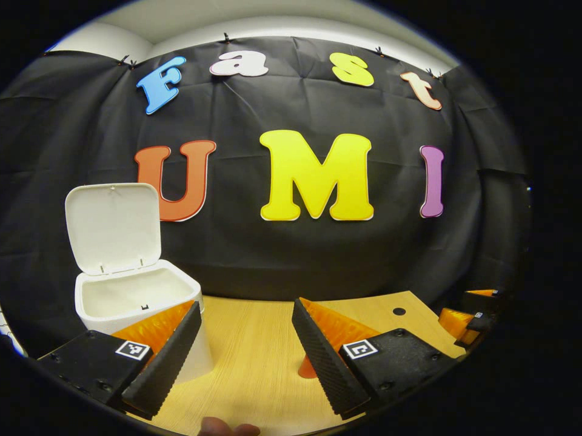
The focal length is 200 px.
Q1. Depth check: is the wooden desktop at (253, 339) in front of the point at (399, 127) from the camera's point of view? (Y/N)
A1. Y

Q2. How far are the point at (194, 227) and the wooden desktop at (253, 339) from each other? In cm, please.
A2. 42.3

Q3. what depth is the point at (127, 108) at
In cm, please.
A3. 44.7

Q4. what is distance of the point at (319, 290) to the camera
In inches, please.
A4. 24.6

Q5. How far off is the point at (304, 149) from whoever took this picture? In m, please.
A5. 0.542

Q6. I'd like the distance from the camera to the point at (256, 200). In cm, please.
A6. 55.1

